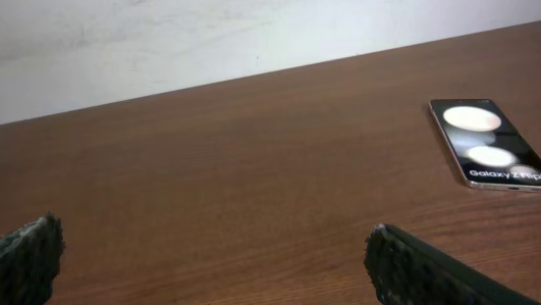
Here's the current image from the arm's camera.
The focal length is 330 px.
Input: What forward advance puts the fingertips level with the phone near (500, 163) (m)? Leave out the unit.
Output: 0.205
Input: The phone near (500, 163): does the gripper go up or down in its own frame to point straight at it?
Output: down
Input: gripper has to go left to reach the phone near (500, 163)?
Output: no
